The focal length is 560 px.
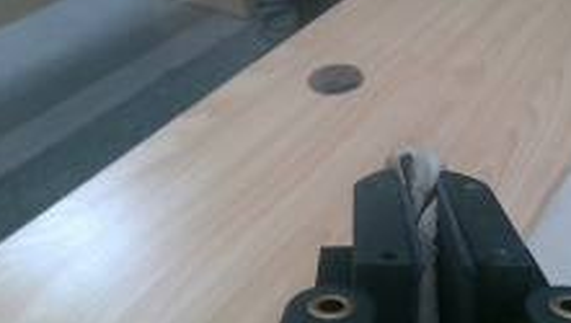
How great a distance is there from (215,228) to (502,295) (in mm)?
315

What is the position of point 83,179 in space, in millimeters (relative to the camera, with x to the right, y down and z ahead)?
(-506, 49, 1519)

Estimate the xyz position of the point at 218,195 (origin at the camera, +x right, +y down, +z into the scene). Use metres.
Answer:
(-0.045, 0.024, 0.404)

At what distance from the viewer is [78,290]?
1.177 ft

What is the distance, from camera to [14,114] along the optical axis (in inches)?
71.02

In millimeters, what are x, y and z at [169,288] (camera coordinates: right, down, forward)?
(-68, 76, 347)

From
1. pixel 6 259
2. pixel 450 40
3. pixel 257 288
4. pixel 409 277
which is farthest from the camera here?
pixel 450 40

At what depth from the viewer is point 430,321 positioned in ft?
0.299

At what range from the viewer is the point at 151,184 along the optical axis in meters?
0.425

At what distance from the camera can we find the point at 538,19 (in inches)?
20.41

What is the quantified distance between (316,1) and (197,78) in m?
0.440

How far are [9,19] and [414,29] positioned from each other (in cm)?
126.1

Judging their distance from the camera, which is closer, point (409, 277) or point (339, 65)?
point (409, 277)

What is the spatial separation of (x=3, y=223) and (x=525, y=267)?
153.5cm

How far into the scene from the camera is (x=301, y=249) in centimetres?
35.1

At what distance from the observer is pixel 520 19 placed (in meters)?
0.523

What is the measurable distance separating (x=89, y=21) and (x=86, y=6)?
0.496ft

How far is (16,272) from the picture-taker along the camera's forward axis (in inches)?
14.95

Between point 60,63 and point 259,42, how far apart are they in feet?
2.186

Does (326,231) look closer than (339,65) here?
Yes

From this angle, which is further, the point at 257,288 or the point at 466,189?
the point at 257,288

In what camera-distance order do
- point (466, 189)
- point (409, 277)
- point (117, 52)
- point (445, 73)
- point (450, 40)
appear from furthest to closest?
point (117, 52)
point (450, 40)
point (445, 73)
point (466, 189)
point (409, 277)

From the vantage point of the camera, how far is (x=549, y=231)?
316mm
